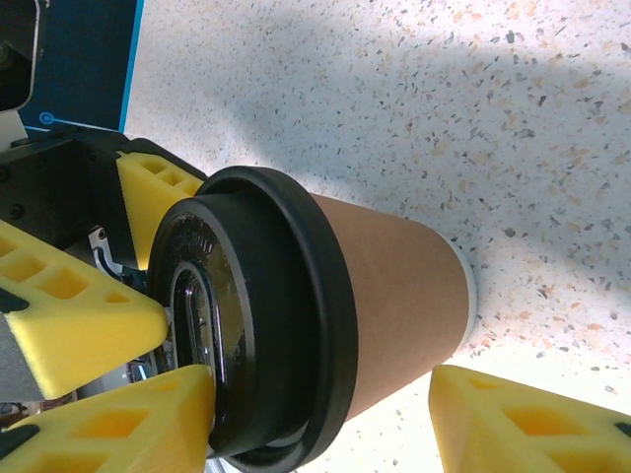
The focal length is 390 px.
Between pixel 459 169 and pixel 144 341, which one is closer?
pixel 144 341

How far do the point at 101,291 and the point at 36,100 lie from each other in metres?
0.60

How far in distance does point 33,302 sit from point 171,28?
16.35 inches

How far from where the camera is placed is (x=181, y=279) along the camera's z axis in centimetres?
11.0

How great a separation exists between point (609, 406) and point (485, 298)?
50 mm

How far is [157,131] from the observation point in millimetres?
448

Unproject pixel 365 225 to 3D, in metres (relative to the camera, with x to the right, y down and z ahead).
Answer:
(0.013, -0.004, 0.107)

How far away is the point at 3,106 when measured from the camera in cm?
14.0

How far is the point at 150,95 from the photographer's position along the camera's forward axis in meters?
0.47

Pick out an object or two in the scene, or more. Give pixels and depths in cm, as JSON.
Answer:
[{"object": "coffee", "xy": [394, 296], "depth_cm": 10.0}]

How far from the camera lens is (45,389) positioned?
0.355 feet

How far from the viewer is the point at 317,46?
0.759 ft

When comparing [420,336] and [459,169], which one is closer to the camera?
[420,336]

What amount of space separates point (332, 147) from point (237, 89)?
0.13 m

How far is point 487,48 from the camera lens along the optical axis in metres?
0.15

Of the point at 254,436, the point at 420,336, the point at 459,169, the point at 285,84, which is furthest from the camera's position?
the point at 285,84

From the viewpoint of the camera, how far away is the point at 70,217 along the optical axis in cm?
17.0

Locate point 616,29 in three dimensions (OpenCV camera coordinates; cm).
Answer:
(9.4, -6.7, 12.1)
